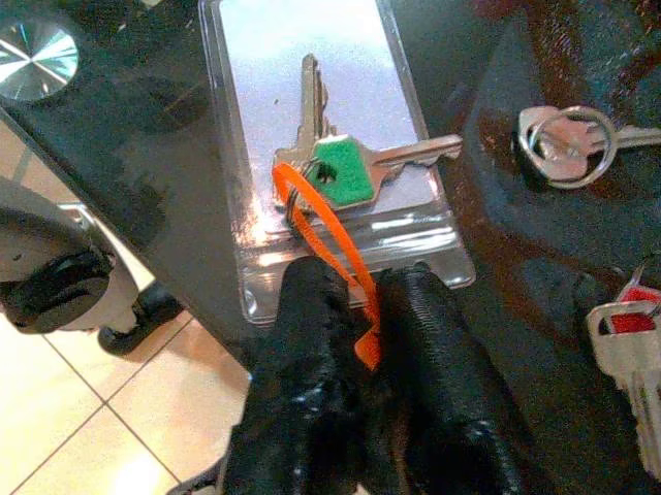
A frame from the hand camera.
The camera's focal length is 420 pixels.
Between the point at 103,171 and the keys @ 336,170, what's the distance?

Approximately 0.071 meters.

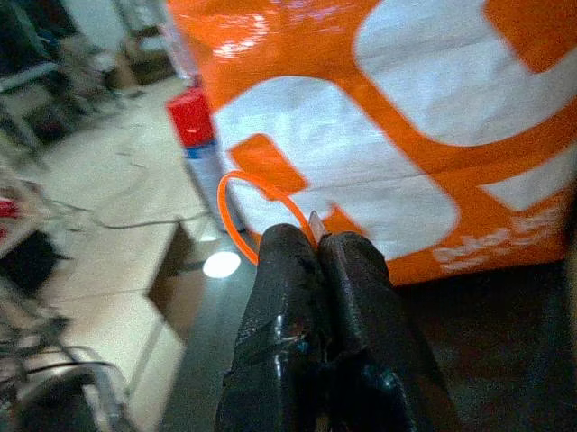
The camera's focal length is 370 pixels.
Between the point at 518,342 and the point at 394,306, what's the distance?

Approximately 0.279 meters.

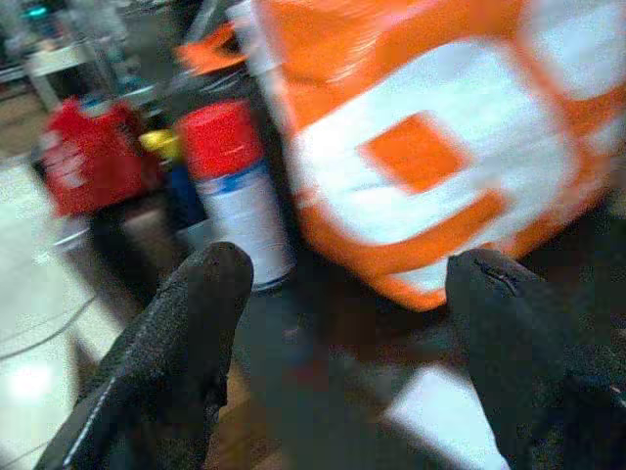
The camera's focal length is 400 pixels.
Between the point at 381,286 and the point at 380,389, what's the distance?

Approximately 0.087 meters.

